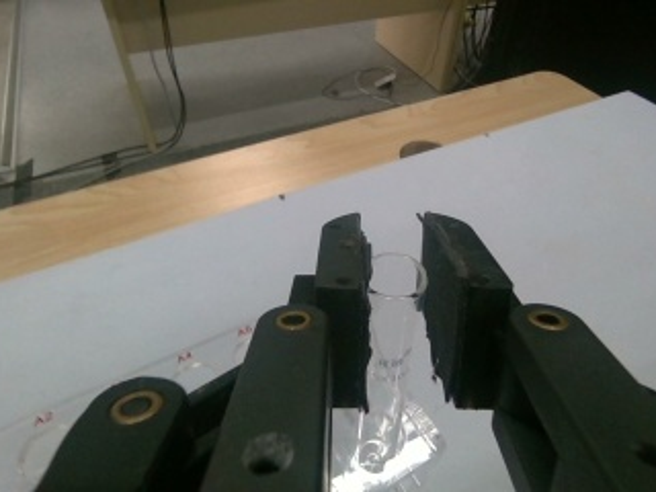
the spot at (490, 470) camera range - 206mm
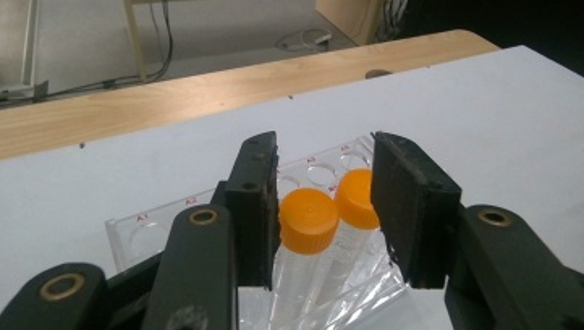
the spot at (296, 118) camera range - 347mm
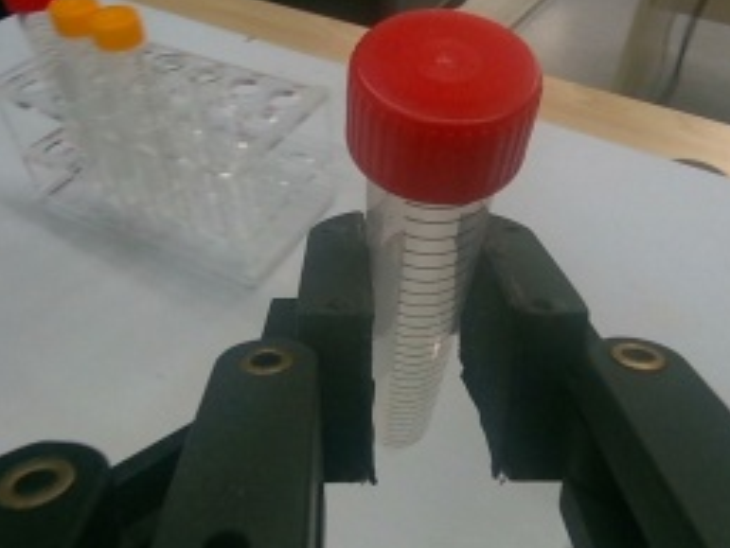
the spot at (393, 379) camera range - 106mm
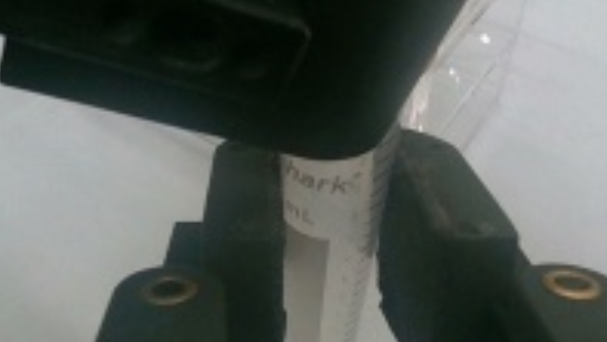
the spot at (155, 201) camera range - 231mm
